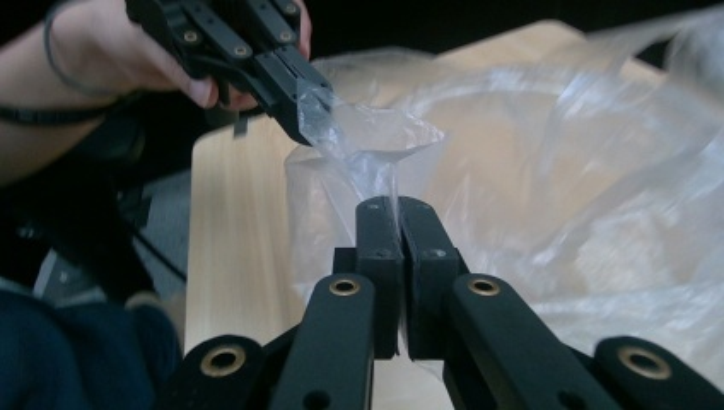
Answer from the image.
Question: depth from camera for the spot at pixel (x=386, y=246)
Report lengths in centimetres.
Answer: about 8.1 cm

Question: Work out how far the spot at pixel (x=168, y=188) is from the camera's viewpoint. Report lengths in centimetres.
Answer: about 158.2 cm

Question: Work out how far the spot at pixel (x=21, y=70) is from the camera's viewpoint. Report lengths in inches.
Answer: about 11.2 in

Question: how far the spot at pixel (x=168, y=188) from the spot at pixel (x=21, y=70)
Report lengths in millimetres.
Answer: about 1414 mm

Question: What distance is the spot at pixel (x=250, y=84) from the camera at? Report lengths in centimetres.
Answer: about 17.7 cm

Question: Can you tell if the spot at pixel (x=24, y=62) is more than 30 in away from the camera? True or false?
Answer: false

